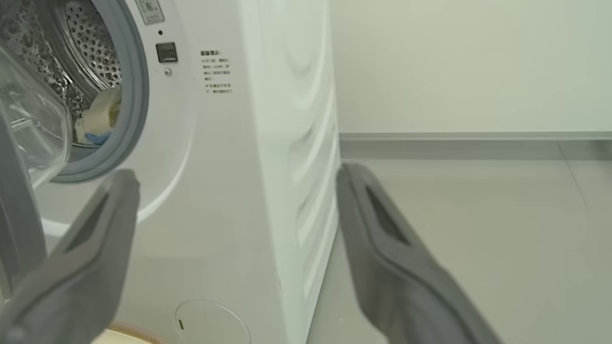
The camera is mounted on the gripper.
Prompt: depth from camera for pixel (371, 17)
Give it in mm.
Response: The camera is 1074 millimeters from pixel (371, 17).

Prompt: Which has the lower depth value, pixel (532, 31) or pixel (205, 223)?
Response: Pixel (205, 223) is nearer.

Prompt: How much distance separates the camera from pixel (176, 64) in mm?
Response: About 513 millimeters from the camera.

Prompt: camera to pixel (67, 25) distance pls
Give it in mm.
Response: 784 millimeters or so.

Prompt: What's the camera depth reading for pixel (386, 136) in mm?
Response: I'd estimate 1208 millimeters.

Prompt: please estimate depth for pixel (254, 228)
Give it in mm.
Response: Looks like 581 millimeters.

